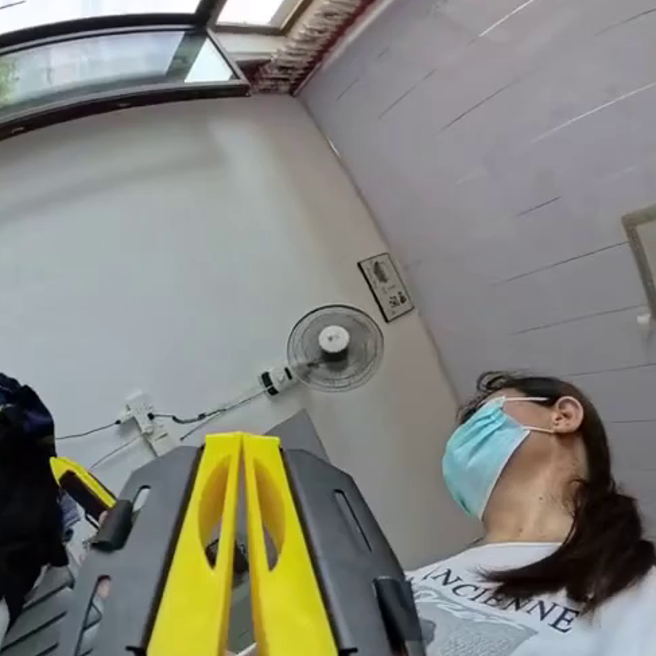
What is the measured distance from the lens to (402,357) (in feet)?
7.881

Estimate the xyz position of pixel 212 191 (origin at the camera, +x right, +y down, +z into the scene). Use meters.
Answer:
(-0.588, -0.761, 1.983)

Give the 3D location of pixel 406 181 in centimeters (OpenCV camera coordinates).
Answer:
(49.2, -91.0, 232.1)

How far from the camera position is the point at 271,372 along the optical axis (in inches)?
73.18

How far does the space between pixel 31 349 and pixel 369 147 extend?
2.235 meters

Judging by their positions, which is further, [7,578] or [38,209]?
[38,209]

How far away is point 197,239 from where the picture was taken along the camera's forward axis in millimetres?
1850

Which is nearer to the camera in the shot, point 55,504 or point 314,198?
point 55,504

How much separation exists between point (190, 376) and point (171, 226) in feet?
2.508

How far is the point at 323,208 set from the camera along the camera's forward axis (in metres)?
2.391

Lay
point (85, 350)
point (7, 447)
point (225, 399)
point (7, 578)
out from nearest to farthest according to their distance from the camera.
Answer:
point (7, 578), point (7, 447), point (85, 350), point (225, 399)

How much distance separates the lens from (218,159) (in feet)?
6.810

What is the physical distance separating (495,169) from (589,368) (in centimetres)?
111.6

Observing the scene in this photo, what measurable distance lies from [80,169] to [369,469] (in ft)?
7.328

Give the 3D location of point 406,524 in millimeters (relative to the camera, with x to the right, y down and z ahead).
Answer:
(525, 1166, 2118)

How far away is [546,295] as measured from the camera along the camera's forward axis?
1.918m

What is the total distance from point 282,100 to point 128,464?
2536mm

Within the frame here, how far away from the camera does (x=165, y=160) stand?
1.883 meters

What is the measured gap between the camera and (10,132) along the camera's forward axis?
3.749 feet

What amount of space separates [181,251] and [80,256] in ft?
1.587

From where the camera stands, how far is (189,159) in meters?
1.970

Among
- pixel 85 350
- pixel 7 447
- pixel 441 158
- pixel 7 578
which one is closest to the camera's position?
pixel 7 578
